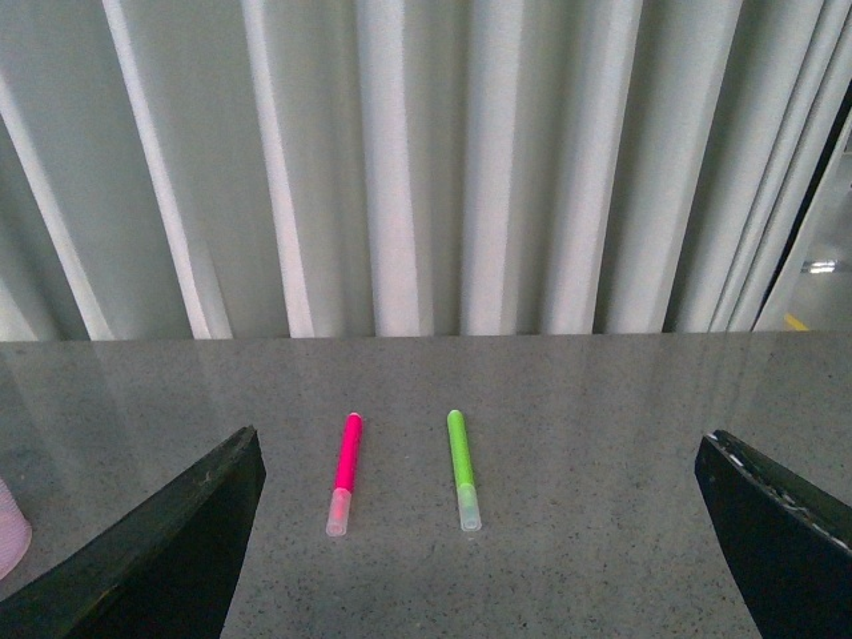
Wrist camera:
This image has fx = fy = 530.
For the jaws to reach the pink pen at pixel 344,482, they need to travel 7.7 cm to the left, 26.4 cm down and 24.0 cm forward.
My fingers reach the lime green pen at pixel 469,506 once I move 2.5 cm to the right, 26.6 cm down and 21.7 cm forward.
